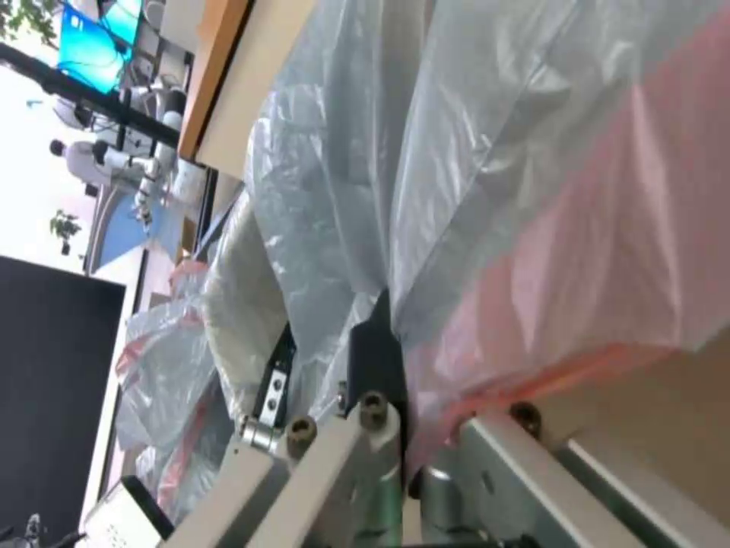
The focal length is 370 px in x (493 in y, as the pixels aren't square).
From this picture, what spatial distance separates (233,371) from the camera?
0.782 ft

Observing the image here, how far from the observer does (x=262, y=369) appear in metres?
0.248

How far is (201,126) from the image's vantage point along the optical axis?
386mm

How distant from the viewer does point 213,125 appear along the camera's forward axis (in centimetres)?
39.1

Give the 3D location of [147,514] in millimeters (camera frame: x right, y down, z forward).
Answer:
(-124, 101, 205)

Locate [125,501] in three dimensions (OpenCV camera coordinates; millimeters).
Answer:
(-135, 95, 204)

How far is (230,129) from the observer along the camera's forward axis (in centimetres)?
39.6

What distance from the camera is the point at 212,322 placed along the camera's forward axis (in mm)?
232

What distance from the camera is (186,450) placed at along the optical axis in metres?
0.681

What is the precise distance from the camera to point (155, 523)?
0.678 ft

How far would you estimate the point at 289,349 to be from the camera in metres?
0.249
